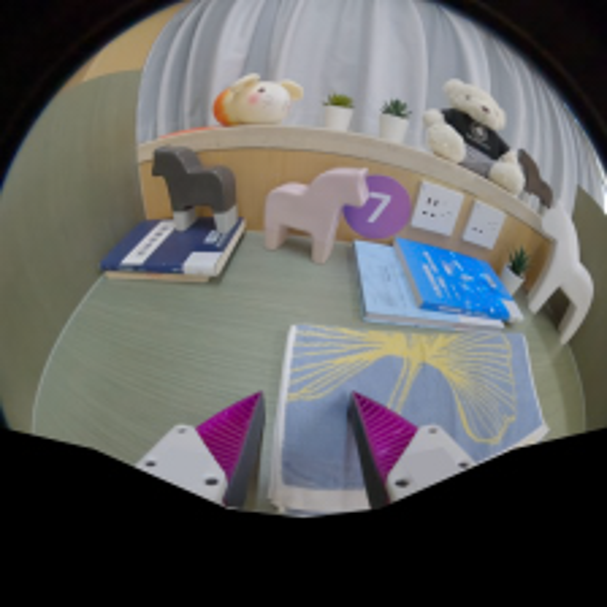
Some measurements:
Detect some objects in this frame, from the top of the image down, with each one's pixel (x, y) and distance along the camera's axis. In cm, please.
1. small potted plant: [340, 109]; 34.6 cm
2. small potted plant: [394, 123]; 31.9 cm
3. dark gray horse figurine: [191, 185]; 28.8 cm
4. white power outlet: [437, 207]; 33.5 cm
5. pink horse figurine: [312, 210]; 30.5 cm
6. white power outlet: [483, 226]; 33.7 cm
7. dark blue book: [153, 247]; 31.3 cm
8. bright blue book: [440, 280]; 31.4 cm
9. light blue book: [386, 296]; 29.2 cm

